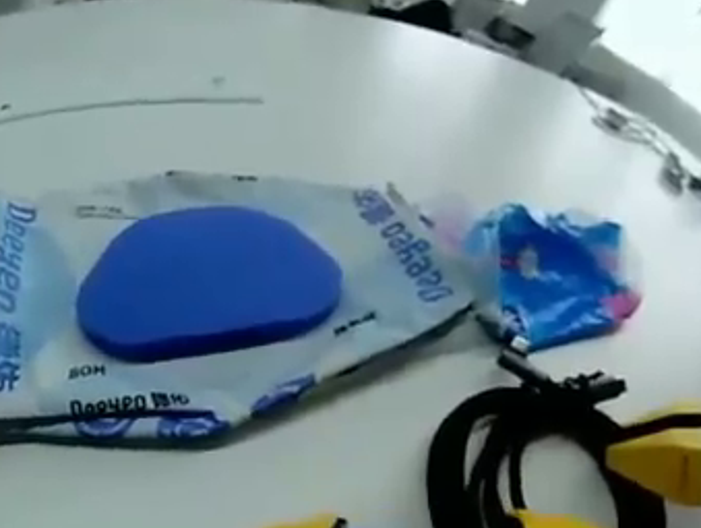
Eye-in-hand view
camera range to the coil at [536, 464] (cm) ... 15.2
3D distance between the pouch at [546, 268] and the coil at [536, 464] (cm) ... 12.2
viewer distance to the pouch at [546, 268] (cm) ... 23.5
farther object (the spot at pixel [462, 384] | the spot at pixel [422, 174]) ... spot at pixel [422, 174]
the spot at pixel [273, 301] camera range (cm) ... 16.9
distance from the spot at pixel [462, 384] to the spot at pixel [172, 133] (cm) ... 24.5
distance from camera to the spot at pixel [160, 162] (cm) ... 24.7
